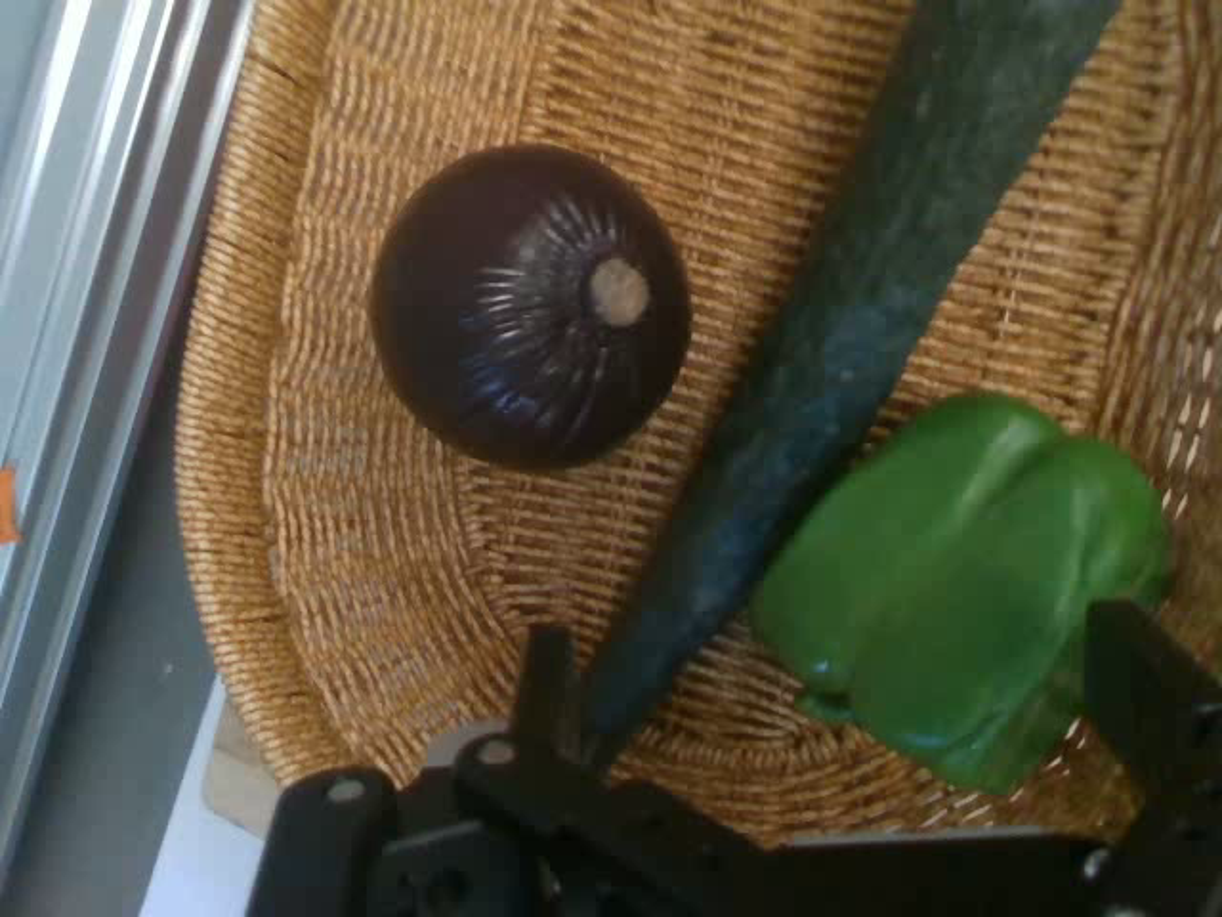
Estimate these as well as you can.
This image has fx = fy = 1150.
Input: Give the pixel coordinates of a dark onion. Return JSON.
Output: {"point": [529, 304]}
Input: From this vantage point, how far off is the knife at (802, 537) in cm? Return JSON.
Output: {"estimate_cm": null}
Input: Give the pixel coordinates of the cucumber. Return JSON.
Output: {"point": [860, 323]}
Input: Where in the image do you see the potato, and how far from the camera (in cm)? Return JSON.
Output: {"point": null, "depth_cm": null}
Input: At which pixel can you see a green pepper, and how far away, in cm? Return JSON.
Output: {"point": [963, 585], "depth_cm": 24.4}
